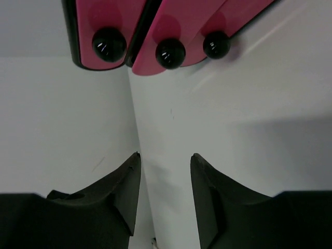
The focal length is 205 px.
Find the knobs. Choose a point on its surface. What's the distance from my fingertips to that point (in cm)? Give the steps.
Where the fingertips would meet: pixel (165, 156), depth ~ 14.9 cm
Knobs: pixel (170, 53), depth ~ 19.7 cm
Forward = object depth - fingertip depth = 19.7 - 14.9 = 4.8 cm
Right of the fingertips ~ 0.4 cm
Down from the fingertips ~ -9.2 cm
Straight-line distance = sqrt(forward**2 + right**2 + down**2) = sqrt(4.8**2 + 0.4**2 + (-9.2)**2) = 10.4 cm
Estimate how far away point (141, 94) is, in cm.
66.7
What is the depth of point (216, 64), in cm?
28.5
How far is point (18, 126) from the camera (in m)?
0.703
